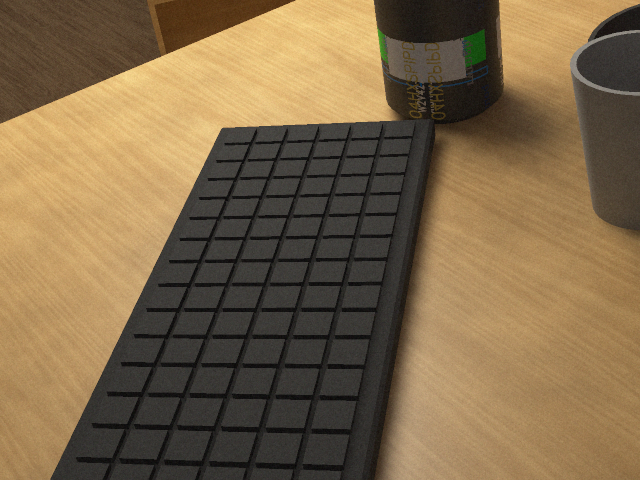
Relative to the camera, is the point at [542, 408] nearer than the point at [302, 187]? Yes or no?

yes

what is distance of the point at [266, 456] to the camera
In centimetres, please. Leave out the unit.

42.6

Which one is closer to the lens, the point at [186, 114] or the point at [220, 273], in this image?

point at [220, 273]

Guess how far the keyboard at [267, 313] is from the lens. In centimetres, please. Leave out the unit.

49.9

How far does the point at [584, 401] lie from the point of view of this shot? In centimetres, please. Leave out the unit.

44.8

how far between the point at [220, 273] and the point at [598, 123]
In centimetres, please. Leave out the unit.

19.4

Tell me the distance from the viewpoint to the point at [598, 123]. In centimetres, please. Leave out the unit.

50.8

